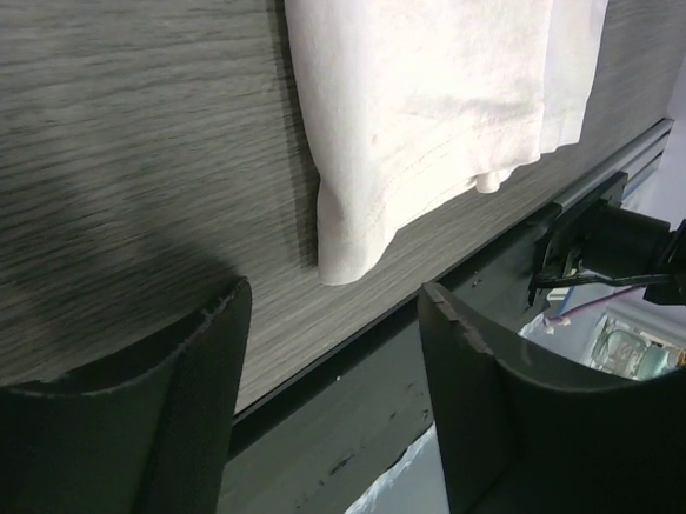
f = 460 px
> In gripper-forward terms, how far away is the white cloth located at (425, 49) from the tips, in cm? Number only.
7.7
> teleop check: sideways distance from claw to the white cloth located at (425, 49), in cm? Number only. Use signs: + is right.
3.3
